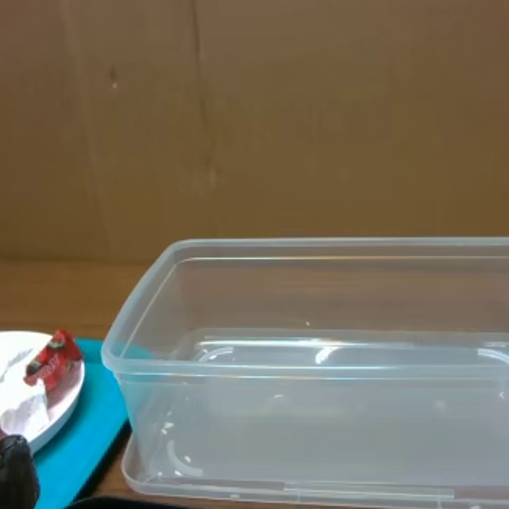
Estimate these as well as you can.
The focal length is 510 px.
the teal tray seen at <69, 458> horizontal side vs hand: Left
camera-to-teal tray seen at <69, 458> distance: 14 in
